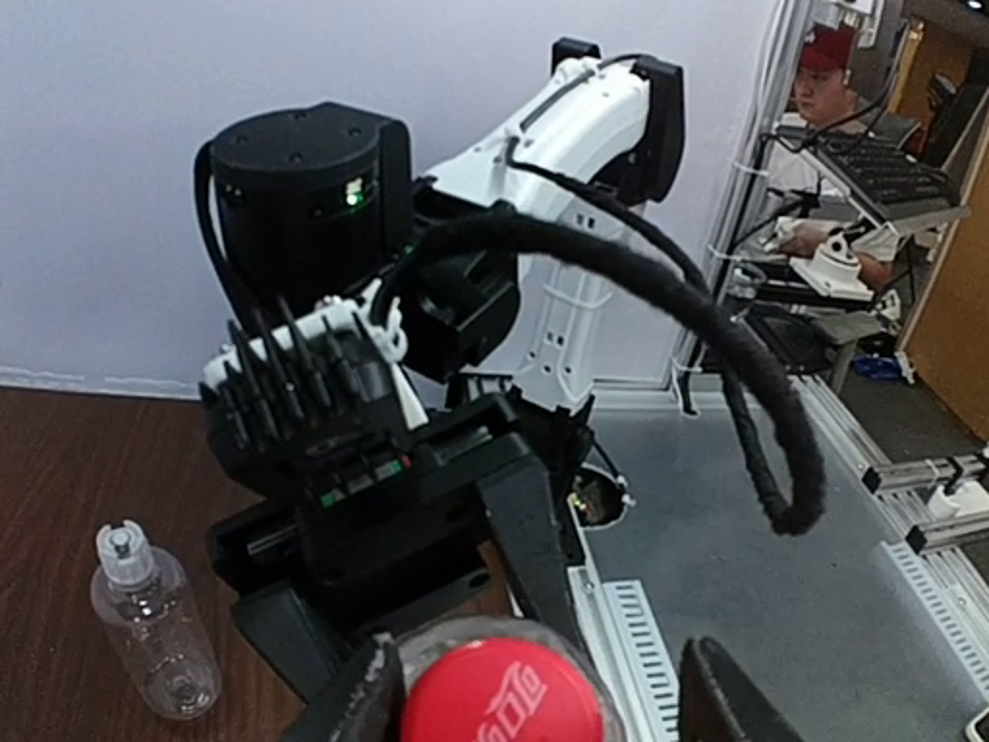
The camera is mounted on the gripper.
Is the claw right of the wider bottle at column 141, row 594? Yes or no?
yes
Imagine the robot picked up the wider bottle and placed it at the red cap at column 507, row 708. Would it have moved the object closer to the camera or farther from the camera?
closer
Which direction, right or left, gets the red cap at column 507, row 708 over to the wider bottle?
left
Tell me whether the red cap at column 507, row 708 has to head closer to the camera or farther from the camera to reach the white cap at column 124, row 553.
farther
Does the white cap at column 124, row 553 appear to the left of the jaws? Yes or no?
yes
